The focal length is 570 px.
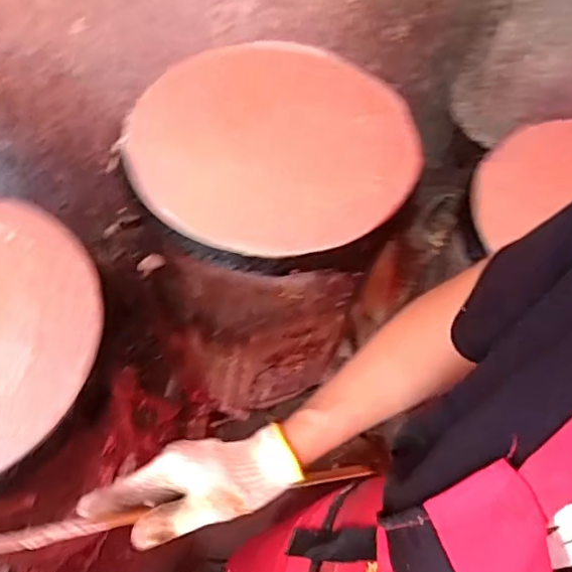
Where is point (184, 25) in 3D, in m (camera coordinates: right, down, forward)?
(-0.231, -0.558, 1.303)

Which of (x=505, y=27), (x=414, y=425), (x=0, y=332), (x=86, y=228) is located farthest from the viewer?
(x=86, y=228)

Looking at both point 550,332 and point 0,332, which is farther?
point 0,332

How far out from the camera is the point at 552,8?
1.15 m

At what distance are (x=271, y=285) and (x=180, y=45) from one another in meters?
0.81

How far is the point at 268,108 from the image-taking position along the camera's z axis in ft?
2.75

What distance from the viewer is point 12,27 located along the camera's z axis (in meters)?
1.16

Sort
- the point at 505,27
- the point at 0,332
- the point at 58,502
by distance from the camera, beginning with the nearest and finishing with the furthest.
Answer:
1. the point at 0,332
2. the point at 58,502
3. the point at 505,27

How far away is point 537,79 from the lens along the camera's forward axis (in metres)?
1.22

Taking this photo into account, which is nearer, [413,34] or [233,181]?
[233,181]

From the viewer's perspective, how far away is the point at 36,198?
5.048 ft

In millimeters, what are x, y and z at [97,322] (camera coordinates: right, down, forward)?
(-211, 41, 610)

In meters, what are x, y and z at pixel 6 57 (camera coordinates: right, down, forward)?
(-0.606, -0.489, 1.216)

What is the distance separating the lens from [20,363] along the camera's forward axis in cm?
55.4

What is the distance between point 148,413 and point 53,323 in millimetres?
512

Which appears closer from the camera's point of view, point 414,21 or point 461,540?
point 461,540

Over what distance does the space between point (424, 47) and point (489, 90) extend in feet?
1.03

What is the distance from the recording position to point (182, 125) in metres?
0.79

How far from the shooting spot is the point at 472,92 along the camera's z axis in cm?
132.7

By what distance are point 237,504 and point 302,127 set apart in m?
0.56

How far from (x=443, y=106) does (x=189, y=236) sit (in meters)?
1.22

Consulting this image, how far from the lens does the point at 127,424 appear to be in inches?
40.70

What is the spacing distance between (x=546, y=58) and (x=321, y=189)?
0.65 m
